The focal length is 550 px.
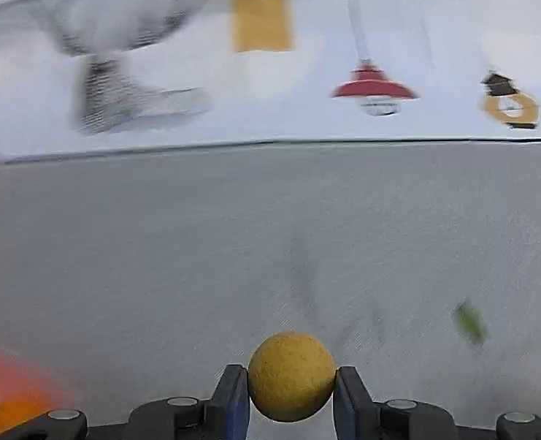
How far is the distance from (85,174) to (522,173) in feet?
1.19

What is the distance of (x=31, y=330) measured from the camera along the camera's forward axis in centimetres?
31.9

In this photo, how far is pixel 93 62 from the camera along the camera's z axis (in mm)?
478

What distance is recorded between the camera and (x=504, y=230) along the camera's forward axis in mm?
391

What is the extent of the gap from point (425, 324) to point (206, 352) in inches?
5.49

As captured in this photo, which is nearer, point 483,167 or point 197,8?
point 483,167

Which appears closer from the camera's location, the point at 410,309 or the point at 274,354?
the point at 274,354

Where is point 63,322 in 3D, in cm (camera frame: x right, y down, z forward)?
(-13.3, 6.4, 32.6)

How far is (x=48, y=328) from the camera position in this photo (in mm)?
321

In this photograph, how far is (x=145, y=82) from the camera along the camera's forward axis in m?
0.48

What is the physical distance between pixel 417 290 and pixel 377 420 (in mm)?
262

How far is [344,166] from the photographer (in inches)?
16.92

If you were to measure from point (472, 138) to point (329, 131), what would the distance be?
5.13 inches

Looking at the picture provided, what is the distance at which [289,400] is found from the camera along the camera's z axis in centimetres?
13.4

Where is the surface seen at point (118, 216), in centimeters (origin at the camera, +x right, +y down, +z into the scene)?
(-11.1, -0.3, 38.6)

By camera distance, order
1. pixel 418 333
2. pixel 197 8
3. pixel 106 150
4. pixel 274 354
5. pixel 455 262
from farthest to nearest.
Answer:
pixel 197 8
pixel 106 150
pixel 455 262
pixel 418 333
pixel 274 354

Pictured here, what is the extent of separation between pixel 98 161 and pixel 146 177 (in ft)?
0.15

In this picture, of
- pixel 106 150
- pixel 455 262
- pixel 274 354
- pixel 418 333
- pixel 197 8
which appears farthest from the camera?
pixel 197 8

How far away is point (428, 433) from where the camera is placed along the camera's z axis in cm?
8.9

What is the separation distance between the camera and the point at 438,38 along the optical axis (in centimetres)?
53.4

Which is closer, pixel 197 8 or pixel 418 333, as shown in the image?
pixel 418 333

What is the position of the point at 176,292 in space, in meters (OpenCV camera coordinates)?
(-0.061, 0.047, 0.346)

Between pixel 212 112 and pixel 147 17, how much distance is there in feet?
0.41
